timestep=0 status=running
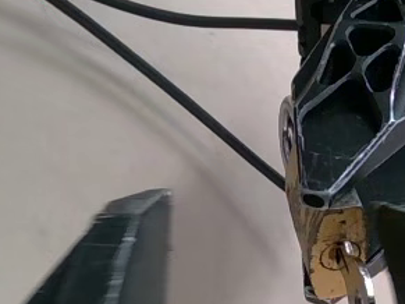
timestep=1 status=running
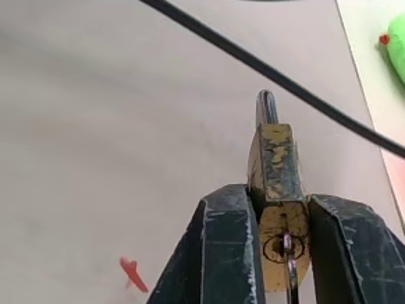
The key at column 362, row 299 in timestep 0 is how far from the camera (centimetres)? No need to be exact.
12 centimeters.

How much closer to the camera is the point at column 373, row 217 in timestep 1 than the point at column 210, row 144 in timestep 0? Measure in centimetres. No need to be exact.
18 centimeters.

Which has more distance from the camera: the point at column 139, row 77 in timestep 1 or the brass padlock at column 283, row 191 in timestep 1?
The point at column 139, row 77 in timestep 1.

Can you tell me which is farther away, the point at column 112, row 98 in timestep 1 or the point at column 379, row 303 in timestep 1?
The point at column 112, row 98 in timestep 1.

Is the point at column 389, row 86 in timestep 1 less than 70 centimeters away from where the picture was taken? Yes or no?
Yes.

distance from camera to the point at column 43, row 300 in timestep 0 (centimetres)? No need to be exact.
7 centimeters.

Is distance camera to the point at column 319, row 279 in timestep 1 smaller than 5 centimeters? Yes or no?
No.

